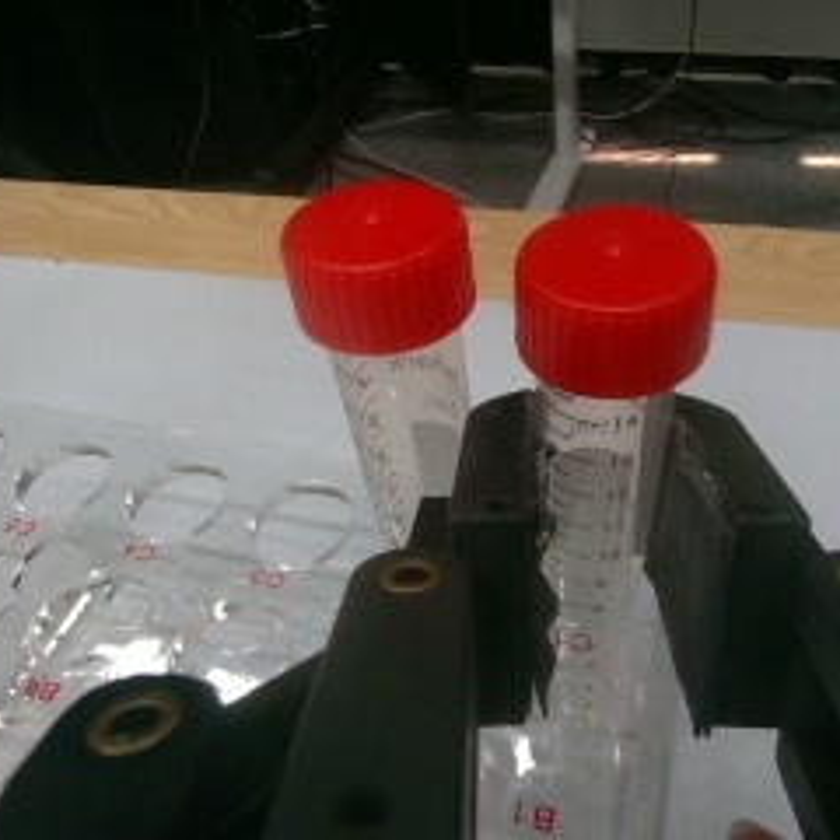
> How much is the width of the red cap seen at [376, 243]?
20 millimeters
